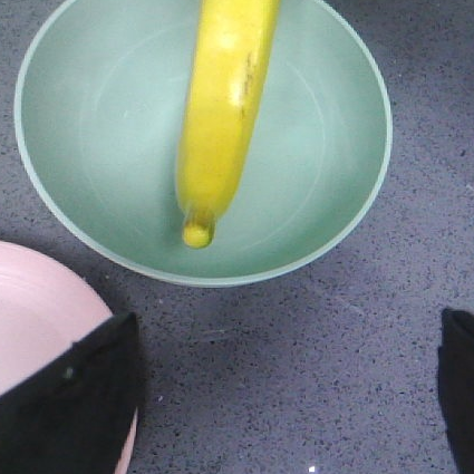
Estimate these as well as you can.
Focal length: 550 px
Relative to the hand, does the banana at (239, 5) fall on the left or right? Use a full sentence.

The banana at (239, 5) is positioned to the gripper's left.

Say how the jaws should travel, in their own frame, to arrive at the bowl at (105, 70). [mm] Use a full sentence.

In the end effector's own frame, reaching the bowl at (105, 70) takes a move of 107 mm left, 40 mm up and 249 mm forward.

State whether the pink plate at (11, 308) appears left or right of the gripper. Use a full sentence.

Compared with the jaws, the pink plate at (11, 308) is off to the left.

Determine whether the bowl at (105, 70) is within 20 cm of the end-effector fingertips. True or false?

False.

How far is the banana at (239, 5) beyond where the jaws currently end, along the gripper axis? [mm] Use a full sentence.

Depth-wise, along the approach, the banana at (239, 5) lies in front of the fingers by 238 mm.

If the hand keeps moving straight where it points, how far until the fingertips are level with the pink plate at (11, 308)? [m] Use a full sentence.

Along the gripper's pointing direction, the pink plate at (11, 308) lies ahead of the fingertips by 0.182 m.

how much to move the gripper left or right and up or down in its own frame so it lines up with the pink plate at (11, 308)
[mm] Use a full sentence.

In the gripper's own frame, pointing the fingers straight at the pink plate at (11, 308) calls for a shift of 154 mm left and 84 mm down.

